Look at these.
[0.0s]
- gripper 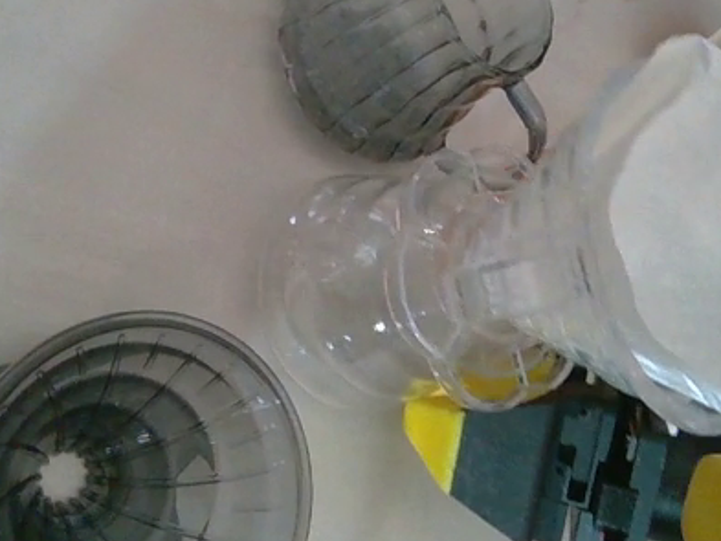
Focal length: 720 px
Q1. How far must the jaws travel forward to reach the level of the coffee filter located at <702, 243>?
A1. 9.0 cm

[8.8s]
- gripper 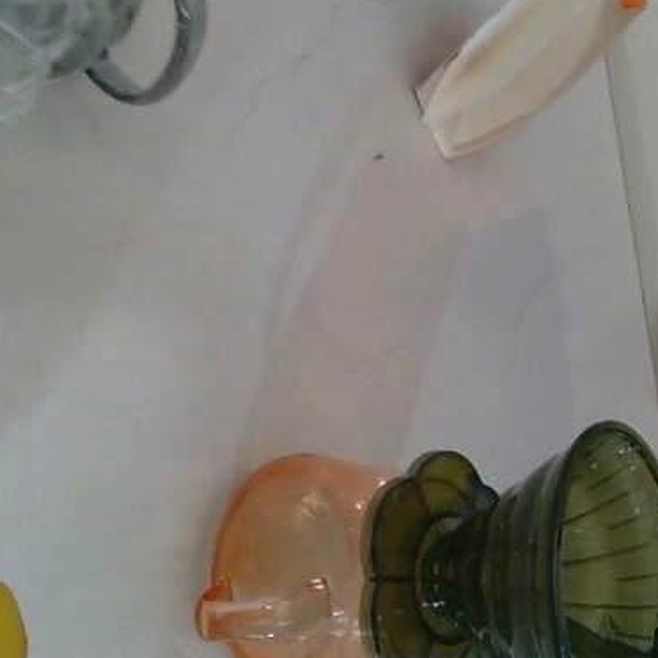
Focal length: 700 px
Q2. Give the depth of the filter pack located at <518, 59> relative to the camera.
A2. 46.1 cm

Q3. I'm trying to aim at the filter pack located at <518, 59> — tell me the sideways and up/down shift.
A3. right 10.1 cm, up 5.2 cm

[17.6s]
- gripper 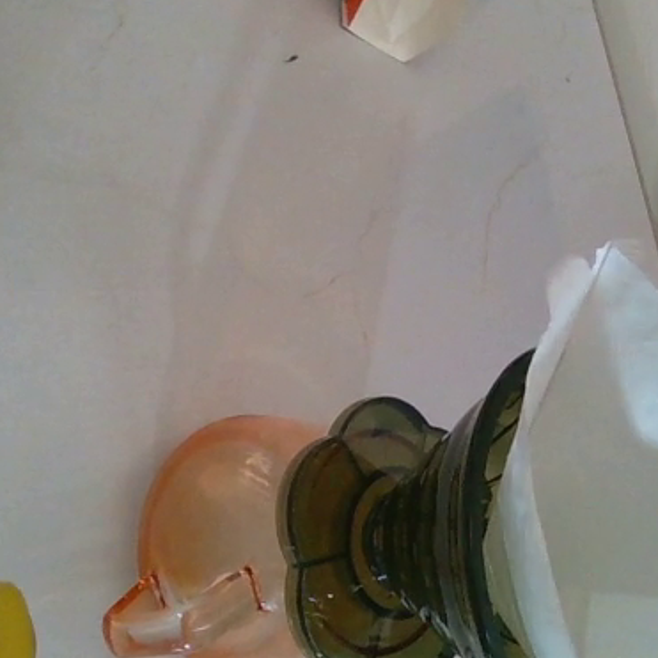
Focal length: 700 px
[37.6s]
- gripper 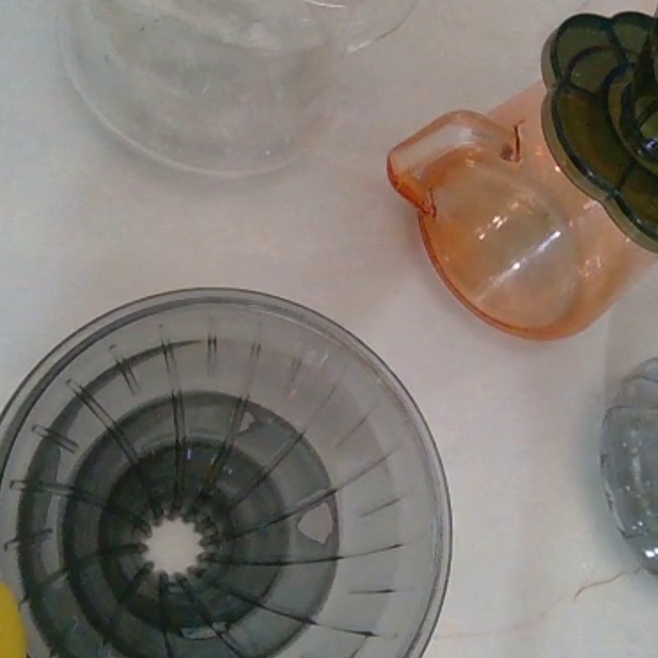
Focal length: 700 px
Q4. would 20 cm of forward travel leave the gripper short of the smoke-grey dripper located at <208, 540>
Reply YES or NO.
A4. NO

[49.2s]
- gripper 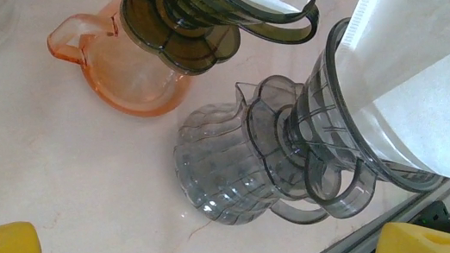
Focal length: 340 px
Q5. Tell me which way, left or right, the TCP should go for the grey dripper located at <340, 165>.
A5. right

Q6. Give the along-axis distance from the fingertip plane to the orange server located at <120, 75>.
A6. 19.9 cm

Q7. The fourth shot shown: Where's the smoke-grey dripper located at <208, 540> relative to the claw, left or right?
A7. left

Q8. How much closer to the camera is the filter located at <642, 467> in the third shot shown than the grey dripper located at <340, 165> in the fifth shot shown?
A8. 3.8 cm

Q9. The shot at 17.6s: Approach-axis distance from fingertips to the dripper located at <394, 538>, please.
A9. 9.2 cm

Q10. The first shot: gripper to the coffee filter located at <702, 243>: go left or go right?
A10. right

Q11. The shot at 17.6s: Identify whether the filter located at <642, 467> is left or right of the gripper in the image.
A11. right

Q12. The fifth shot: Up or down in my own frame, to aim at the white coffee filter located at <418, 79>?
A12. up

